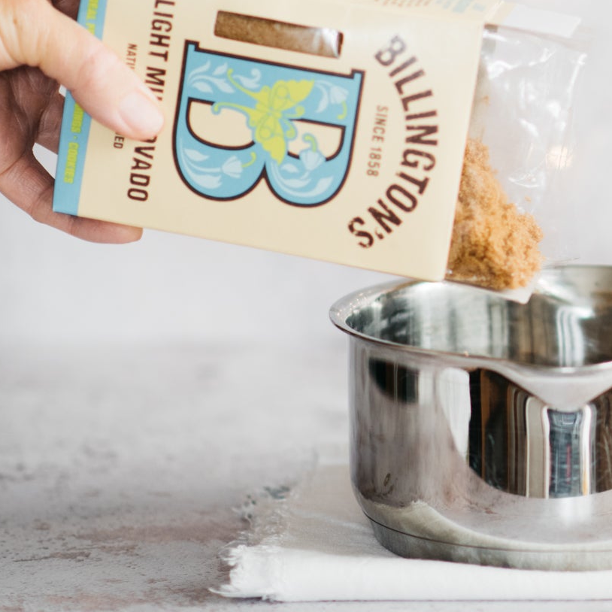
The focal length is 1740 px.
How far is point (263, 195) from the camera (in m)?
0.572
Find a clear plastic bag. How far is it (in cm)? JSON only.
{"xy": [516, 155], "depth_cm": 59.7}
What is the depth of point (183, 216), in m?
0.578
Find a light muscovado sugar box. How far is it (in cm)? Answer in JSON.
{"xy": [328, 116], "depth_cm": 56.6}
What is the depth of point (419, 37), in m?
0.560
